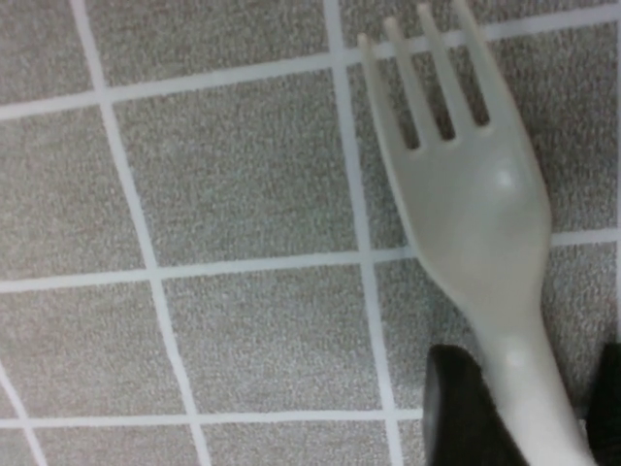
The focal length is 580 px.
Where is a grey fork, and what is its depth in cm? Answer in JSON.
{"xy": [475, 194], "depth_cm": 10.8}
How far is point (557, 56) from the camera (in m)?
0.107
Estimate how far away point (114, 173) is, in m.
0.131
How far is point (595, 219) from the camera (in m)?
0.116
